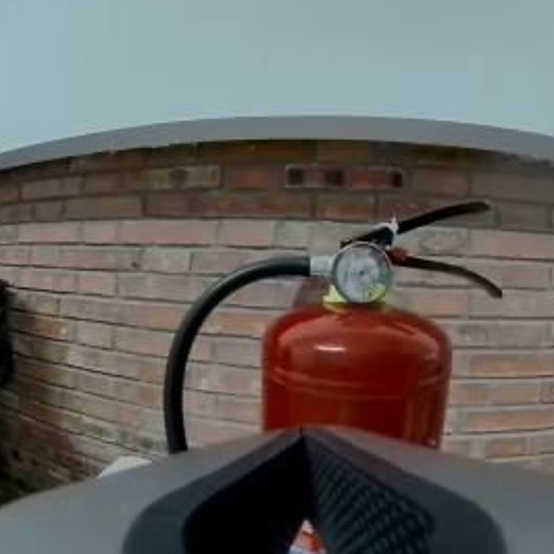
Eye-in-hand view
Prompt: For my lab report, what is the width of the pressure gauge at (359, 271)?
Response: 35 mm

